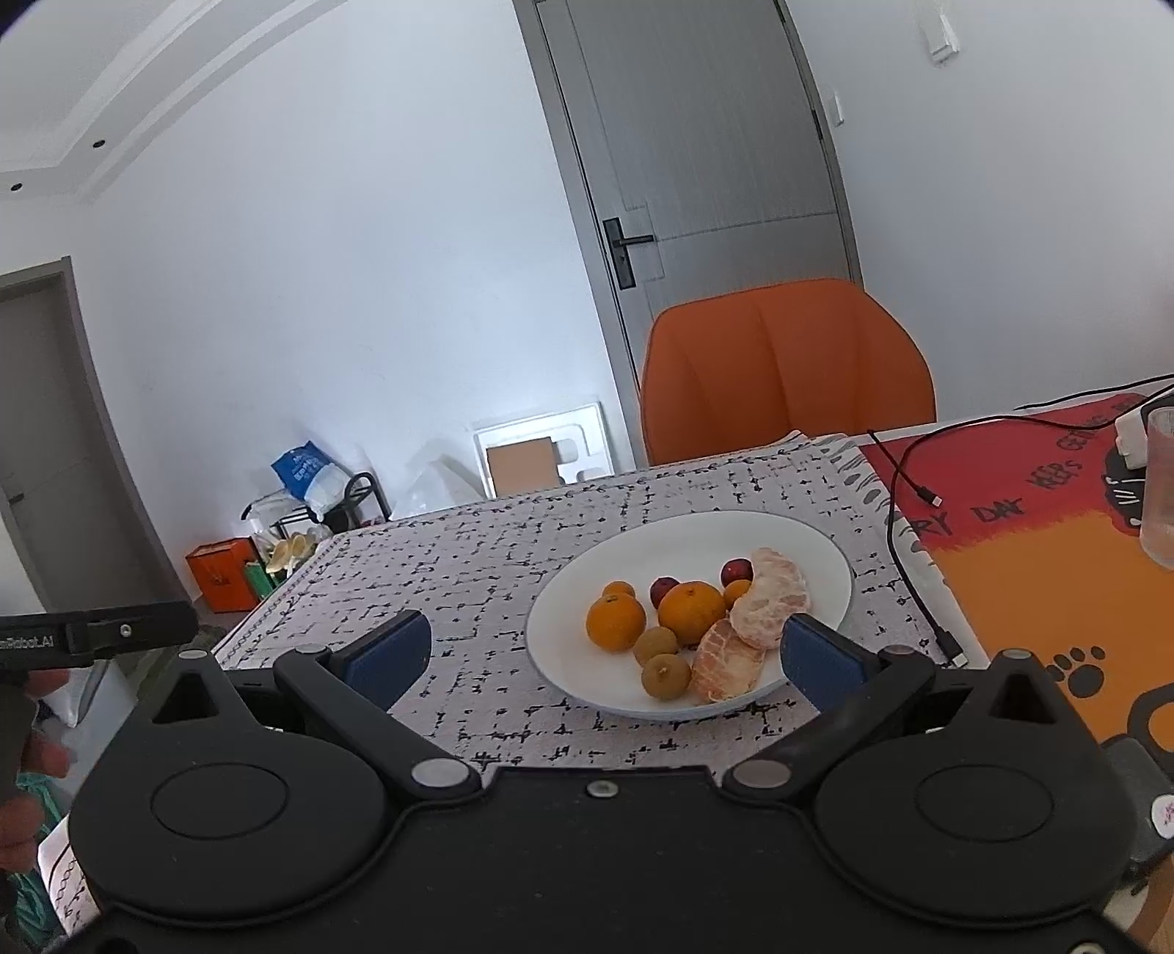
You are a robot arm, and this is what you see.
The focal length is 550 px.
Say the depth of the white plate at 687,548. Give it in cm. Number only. 40.6
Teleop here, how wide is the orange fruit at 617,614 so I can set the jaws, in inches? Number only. 1.5
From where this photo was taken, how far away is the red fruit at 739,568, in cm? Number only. 35.3
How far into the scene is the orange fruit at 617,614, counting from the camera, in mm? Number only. 335
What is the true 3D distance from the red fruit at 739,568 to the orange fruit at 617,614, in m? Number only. 0.087
